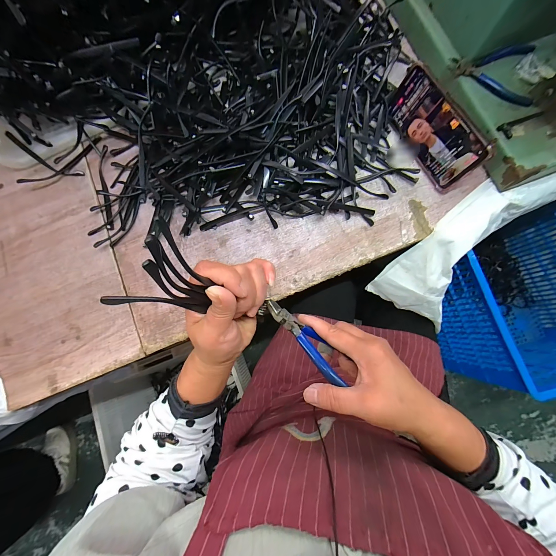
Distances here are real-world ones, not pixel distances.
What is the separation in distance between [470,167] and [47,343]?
0.634 metres

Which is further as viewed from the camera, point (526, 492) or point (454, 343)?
point (454, 343)

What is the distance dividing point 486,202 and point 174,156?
0.467m

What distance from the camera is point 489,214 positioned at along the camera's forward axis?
37.3cm

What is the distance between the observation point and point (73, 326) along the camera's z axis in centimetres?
36.8

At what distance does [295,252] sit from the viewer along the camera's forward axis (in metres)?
0.374

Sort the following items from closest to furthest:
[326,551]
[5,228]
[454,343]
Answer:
[326,551] → [5,228] → [454,343]

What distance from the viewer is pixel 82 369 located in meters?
0.355

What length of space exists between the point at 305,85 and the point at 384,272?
303 mm

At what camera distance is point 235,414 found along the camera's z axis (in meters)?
0.418

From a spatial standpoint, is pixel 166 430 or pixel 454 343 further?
pixel 454 343

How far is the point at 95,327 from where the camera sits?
36.8cm

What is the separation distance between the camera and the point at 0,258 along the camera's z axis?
389 mm

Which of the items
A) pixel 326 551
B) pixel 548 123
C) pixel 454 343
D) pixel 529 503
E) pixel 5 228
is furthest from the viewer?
pixel 454 343

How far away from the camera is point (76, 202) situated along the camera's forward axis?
40.5 cm

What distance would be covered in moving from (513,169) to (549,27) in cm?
21.7

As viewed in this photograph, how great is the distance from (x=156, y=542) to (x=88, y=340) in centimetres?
28.0

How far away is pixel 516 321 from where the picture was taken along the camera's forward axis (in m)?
1.042

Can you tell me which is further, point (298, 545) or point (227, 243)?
point (227, 243)

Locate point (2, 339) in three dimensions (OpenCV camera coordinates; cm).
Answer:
(-39.9, 8.9, 36.6)

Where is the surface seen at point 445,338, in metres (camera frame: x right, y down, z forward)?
(0.613, 0.221, 0.924)

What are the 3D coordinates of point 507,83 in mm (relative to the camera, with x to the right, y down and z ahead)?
(344, -291, 379)

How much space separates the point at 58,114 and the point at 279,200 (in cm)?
36.1
